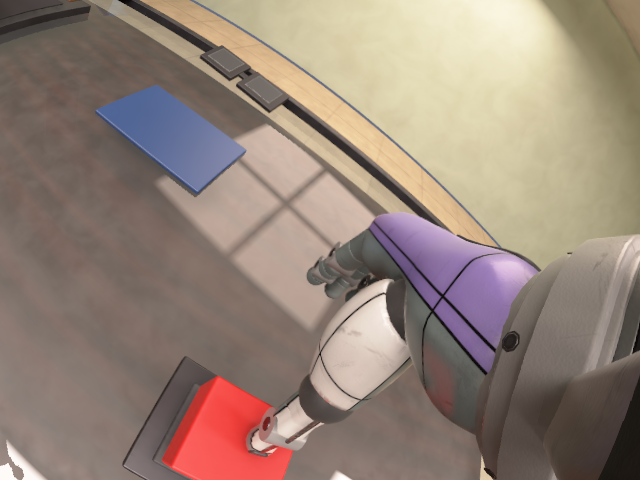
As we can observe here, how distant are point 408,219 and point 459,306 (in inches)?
2.36

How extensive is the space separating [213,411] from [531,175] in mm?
4142

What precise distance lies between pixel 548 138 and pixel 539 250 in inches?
66.77

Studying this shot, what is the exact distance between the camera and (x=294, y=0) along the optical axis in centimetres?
272.3

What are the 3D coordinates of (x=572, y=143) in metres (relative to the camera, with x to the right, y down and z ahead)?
(3.041, -1.162, 2.726)

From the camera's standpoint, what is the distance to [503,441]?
37mm

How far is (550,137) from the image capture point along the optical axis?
2804mm

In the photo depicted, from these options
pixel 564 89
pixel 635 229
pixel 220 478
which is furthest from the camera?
pixel 635 229

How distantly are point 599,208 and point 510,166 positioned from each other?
1609 millimetres

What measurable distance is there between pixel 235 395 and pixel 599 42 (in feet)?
13.922

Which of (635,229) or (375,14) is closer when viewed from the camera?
(375,14)

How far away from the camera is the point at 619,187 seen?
2.731m

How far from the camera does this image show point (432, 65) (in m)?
2.815

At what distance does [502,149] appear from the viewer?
311.6 centimetres

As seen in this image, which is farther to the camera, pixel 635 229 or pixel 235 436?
pixel 635 229

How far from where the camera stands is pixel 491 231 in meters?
3.805

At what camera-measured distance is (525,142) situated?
2.962 meters

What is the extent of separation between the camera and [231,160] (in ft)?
1.235

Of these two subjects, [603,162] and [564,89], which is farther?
[603,162]

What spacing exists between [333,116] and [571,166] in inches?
118.82

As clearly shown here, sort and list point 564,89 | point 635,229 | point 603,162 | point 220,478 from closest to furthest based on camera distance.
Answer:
point 220,478 → point 564,89 → point 603,162 → point 635,229

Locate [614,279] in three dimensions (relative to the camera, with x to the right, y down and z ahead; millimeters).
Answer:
(45, 6, 32)

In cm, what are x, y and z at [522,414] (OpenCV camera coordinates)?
(3.1, 2.7, 3.5)
